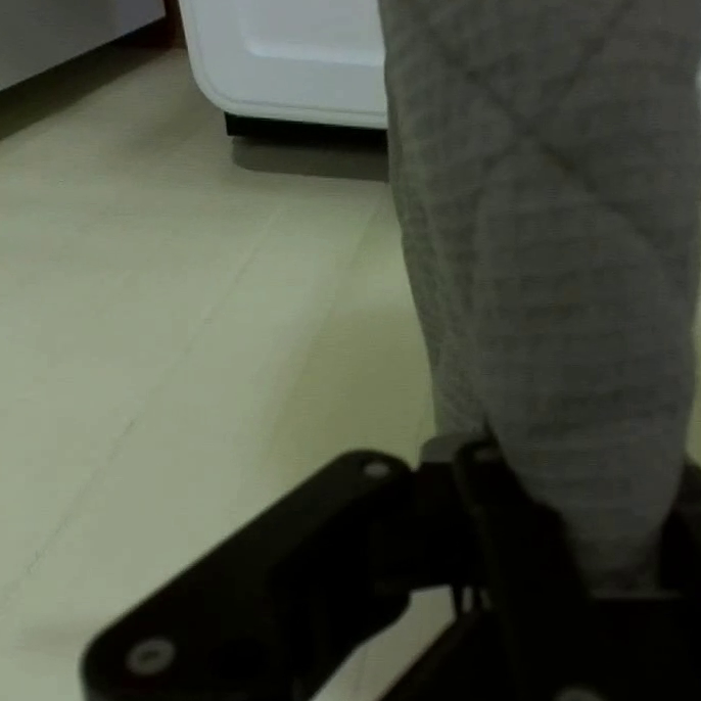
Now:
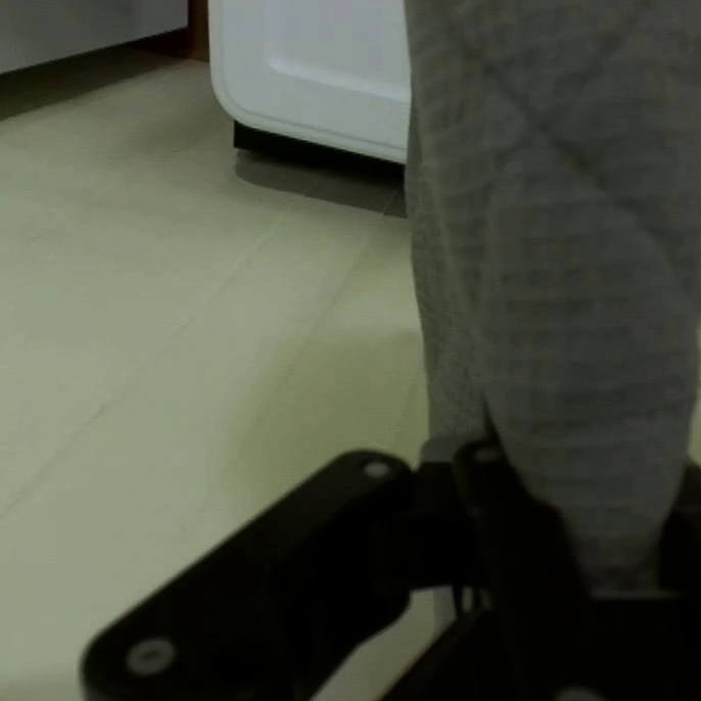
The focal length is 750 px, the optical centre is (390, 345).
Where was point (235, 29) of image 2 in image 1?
[209, 18]
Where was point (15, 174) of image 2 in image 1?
[18, 195]
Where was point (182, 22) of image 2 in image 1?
[159, 13]
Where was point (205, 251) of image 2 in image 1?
[213, 247]
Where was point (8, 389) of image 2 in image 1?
[40, 414]
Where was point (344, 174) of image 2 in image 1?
[342, 146]
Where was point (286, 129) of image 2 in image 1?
[275, 112]
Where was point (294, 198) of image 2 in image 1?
[294, 179]
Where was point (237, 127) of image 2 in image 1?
[227, 116]
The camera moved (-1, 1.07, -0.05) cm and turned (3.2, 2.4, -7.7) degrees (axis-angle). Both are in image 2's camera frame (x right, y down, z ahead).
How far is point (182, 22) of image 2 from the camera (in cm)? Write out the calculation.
Same point in image 1: (159, 13)
Lens distortion: small
With the camera's turn undone = (159, 13) rotated by (-3.2, -2.4, 7.7) degrees = (174, 29)
Parallax in x = 174 - 182 = -8 px, too small to triangulate
Depth by eye ≈ 115.2 cm
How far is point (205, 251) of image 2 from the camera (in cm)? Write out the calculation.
Same point in image 1: (213, 247)
Lens distortion: small
With the camera's turn undone = (213, 247) rotated by (-3.2, -2.4, 7.7) degrees = (193, 263)
Parallax in x = 193 - 205 = -12 px
Pixels from centre = 193 - 390 = -197 px
Depth = (focal length · move right - pixels from centre · move ahead) / parallax = (750 · (-1) - (-197) · (-0.05)) / (-12) = (-750 - 9.85) / (-12) = -759.85 / (-12) = 63.3 cm
